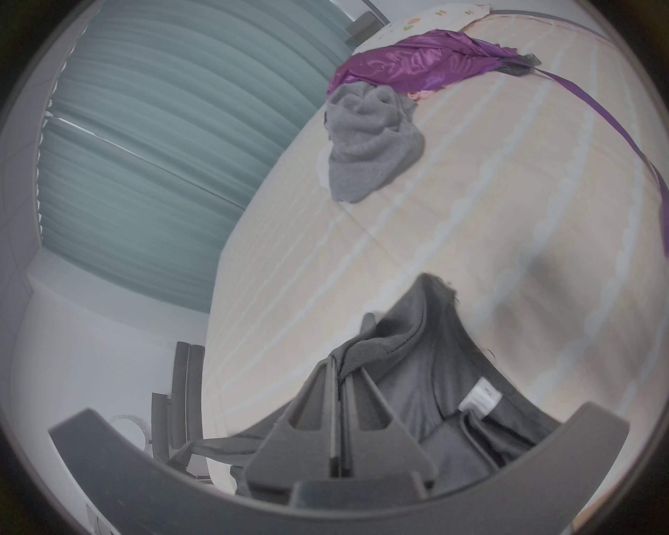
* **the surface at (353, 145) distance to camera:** 23 centimeters
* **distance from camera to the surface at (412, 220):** 19 centimeters
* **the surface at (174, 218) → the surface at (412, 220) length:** 178 centimeters
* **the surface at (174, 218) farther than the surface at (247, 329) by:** 77 centimeters
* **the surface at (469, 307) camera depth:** 13 centimeters
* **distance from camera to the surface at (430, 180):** 19 centimeters
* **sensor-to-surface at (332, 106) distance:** 21 centimeters
